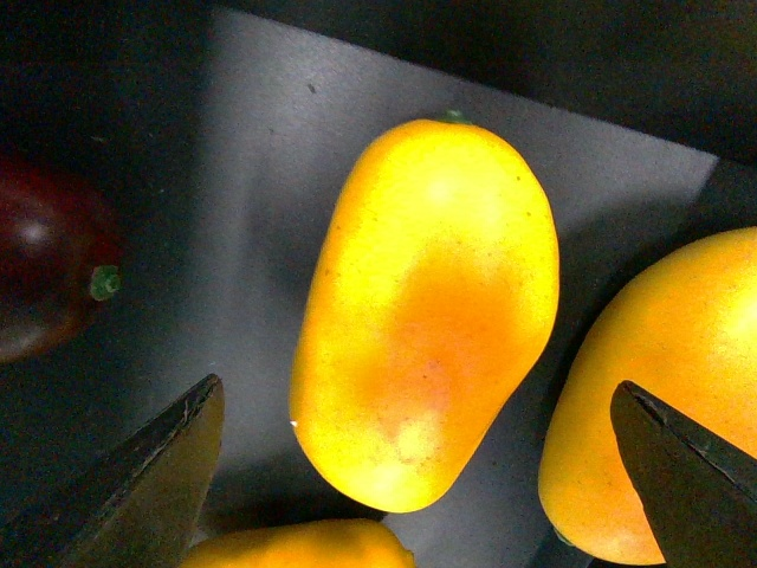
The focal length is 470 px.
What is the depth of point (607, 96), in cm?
12.6
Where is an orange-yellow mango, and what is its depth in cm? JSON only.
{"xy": [426, 308], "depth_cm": 10.7}
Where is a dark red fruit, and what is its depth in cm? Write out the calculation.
Position in the image: (41, 272)
Edges: (60, 173), (60, 342)
Apparent size = 342 - 173 = 169 px
True size ≈ 4.3 cm
Distance = focal length * true size / apparent size = 470 * 4.3 / 169 = 12.0 cm
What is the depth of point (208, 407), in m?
0.090
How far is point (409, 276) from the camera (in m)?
0.106
